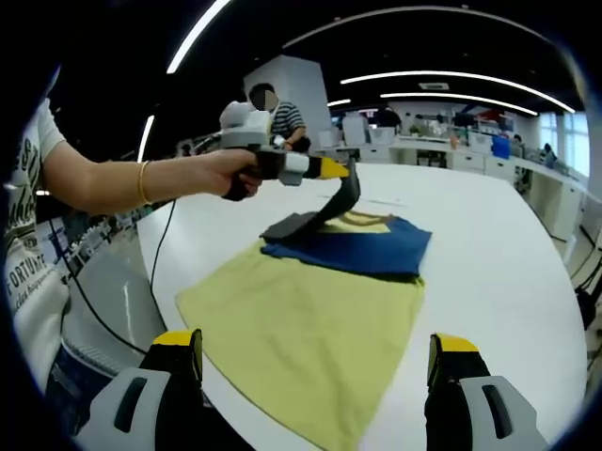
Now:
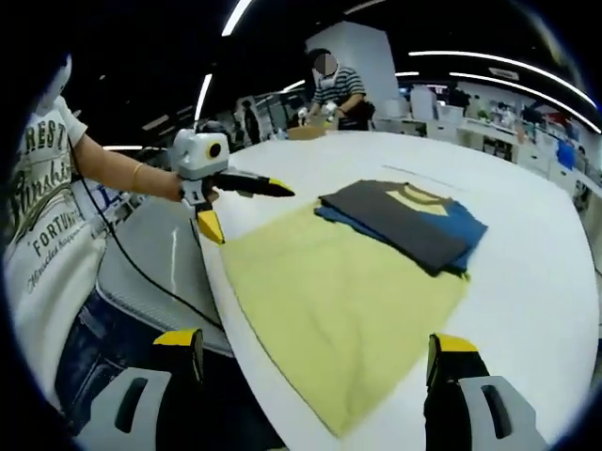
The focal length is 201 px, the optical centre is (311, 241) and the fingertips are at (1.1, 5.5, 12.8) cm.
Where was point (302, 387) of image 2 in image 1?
[289, 420]
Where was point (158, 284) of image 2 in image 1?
[121, 337]
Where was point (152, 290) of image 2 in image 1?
[116, 345]
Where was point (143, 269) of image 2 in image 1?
[105, 321]
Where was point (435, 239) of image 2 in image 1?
[382, 255]
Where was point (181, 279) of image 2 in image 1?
[138, 333]
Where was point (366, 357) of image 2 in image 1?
[343, 377]
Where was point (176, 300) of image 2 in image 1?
[140, 354]
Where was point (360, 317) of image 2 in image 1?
[327, 341]
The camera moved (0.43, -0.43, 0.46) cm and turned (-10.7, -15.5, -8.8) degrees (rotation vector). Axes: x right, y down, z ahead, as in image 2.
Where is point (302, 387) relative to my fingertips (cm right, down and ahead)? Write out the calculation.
Match in image 1: (289, 420)
Lens distortion: too large to triangulate
Estimated depth: about 15.6 cm
Right of the camera: about -0.8 cm
Down from the camera: about 14.2 cm
From the fingertips = (right, down, depth) - fingertips = (-0.8, 14.2, 15.6) - (1.1, 5.5, 12.8) = (-1.9, 8.7, 2.8) cm
If I closed now, would that point be between the fingertips? no
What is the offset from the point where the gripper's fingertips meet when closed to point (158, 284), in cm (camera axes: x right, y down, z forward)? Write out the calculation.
Match in image 1: (121, 337)
Lens distortion: too large to triangulate
Estimated depth: about 20.1 cm
Right of the camera: about -19.9 cm
Down from the camera: about 5.6 cm
From the fingertips = (right, down, depth) - fingertips = (-19.9, 5.6, 20.1) - (1.1, 5.5, 12.8) = (-21.0, 0.1, 7.3) cm
If I closed now, would that point be between the fingertips? no
